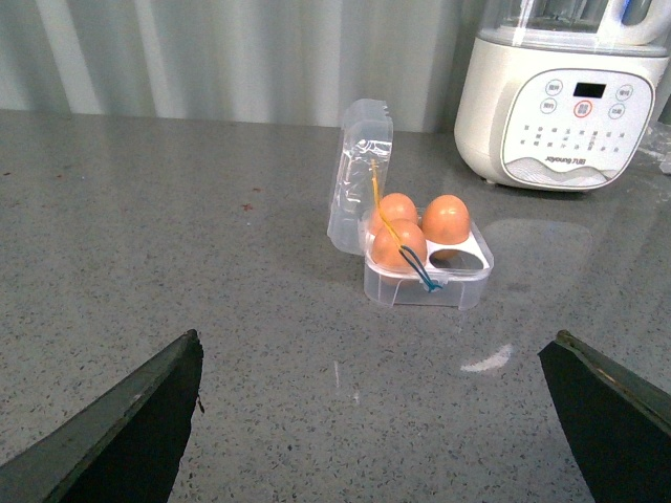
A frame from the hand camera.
**Question:** So how far away from us is the spot at pixel (421, 134) in this picture (mm)? Number only.
**Answer:** 752

**Question:** I'm trying to tell which is farther from the camera, the spot at pixel (570, 330) or the spot at pixel (557, 87).
**Answer:** spot at pixel (557, 87)

**Question:** Tell me the distance between the spot at pixel (268, 188) and the spot at pixel (226, 415). (Unit: mm) Number only.
**Answer:** 324

**Question:** From where this photo was taken, how far away is the spot at pixel (226, 415) (mm)? Number only.
**Answer:** 240

**Question:** How much is the distance from the spot at pixel (557, 87) to the spot at pixel (491, 469) (mm)? Number only.
**Answer:** 405

**Question:** Depth reading at the spot at pixel (118, 464) (mm)? Number only.
**Answer:** 68

